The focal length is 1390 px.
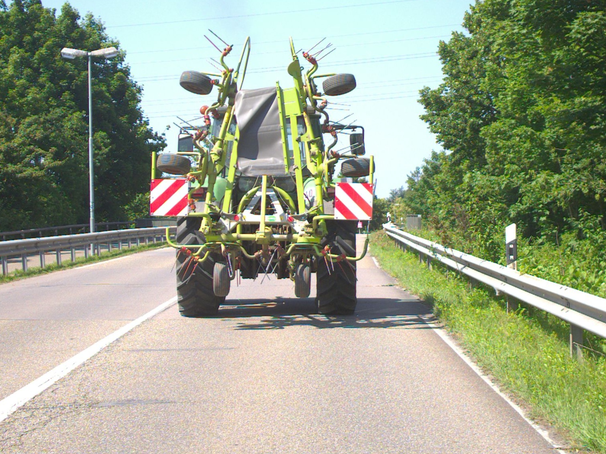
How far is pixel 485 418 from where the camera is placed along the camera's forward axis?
9.60 m

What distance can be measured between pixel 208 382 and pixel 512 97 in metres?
34.0

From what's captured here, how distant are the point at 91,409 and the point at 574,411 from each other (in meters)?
3.46

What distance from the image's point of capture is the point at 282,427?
363 inches

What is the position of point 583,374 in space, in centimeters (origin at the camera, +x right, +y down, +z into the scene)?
(216, 113, 1075)

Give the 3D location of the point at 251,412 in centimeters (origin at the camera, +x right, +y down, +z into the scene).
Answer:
(-37, 130, 985)

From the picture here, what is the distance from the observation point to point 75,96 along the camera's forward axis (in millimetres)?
64345

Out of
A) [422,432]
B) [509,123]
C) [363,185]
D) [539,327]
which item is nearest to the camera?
[422,432]

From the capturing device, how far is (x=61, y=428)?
9202 mm

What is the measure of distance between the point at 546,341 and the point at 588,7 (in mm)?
9349

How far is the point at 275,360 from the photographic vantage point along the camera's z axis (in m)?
13.1

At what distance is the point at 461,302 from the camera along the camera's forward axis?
60.0 feet

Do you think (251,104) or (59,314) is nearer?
(251,104)

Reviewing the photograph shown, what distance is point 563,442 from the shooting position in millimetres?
8619

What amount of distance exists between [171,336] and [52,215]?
132ft

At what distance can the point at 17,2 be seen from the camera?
6553 centimetres

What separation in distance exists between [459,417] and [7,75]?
161 feet

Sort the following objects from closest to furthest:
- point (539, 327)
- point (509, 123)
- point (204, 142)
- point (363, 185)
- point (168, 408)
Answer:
point (168, 408), point (539, 327), point (204, 142), point (363, 185), point (509, 123)

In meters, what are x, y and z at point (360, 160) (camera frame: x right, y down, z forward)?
(0.66, -0.76, 16.00)

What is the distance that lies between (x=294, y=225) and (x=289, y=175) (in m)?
0.84

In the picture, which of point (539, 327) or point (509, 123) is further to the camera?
point (509, 123)

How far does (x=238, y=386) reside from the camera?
11.2 m

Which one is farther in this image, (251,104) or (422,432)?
(251,104)
